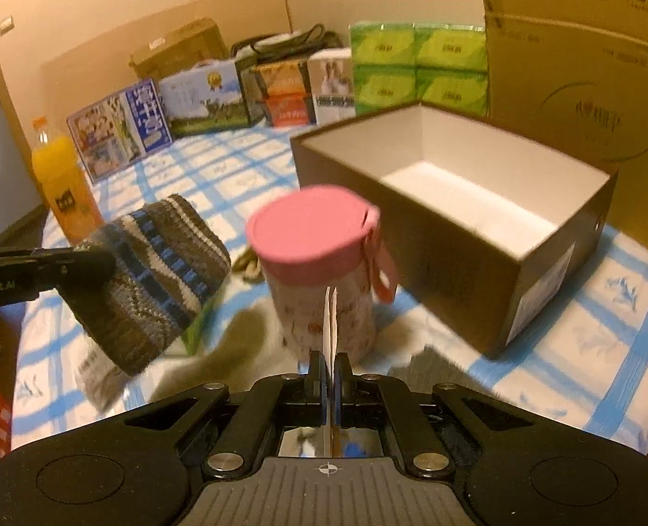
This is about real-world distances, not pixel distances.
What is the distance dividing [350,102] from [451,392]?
0.728 metres

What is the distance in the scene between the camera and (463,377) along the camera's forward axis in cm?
24.5

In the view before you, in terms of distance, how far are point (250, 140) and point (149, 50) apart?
39.41 inches

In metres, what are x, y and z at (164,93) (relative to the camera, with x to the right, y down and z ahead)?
(-0.482, -0.517, 0.896)

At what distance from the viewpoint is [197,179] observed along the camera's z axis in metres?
0.696

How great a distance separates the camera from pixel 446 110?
49.2cm

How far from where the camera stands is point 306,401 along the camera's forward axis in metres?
0.092

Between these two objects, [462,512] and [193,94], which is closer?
[462,512]

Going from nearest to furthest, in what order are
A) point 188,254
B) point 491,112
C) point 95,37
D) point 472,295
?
point 188,254, point 472,295, point 491,112, point 95,37

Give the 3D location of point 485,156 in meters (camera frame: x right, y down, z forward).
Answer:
(0.240, -0.161, 0.468)

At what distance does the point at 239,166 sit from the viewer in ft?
2.316

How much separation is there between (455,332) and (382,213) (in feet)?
0.440

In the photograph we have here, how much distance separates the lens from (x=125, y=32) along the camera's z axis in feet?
4.025

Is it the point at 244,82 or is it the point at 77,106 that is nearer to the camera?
the point at 244,82

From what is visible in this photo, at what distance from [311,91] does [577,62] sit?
1.877 feet

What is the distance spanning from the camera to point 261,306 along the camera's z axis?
371 millimetres

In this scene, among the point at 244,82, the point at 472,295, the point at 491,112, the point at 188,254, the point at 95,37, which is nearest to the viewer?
the point at 188,254

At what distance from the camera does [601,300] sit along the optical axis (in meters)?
0.302

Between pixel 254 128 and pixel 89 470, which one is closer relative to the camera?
pixel 89 470

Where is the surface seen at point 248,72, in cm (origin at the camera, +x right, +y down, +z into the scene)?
(-20.5, -52.0, 83.8)

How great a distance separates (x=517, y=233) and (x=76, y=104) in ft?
6.045

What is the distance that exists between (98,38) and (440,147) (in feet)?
5.524

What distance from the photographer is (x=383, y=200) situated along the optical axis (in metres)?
0.322
